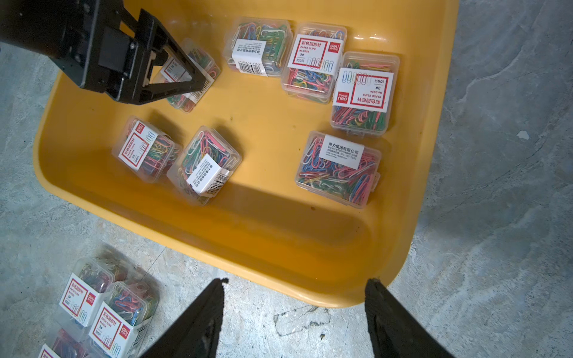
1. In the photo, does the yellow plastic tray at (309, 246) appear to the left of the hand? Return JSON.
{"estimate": false}
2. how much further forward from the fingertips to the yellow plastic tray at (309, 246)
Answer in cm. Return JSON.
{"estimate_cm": 9}
